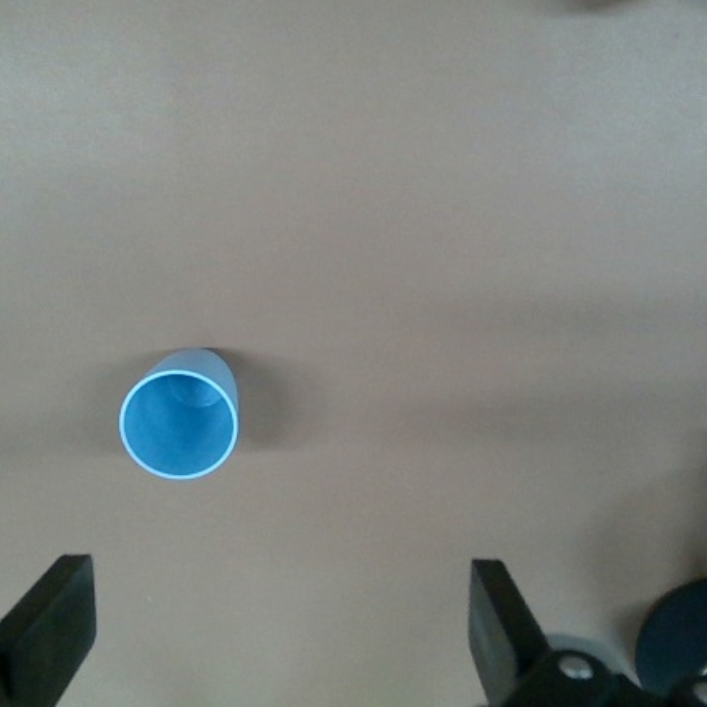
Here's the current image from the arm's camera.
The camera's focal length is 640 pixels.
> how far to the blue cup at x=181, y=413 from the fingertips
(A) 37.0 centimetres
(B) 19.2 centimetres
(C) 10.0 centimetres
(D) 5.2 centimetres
A
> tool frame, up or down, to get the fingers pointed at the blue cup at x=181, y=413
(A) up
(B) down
B
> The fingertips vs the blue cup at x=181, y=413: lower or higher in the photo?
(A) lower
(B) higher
A
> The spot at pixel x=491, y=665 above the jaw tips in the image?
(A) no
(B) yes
A
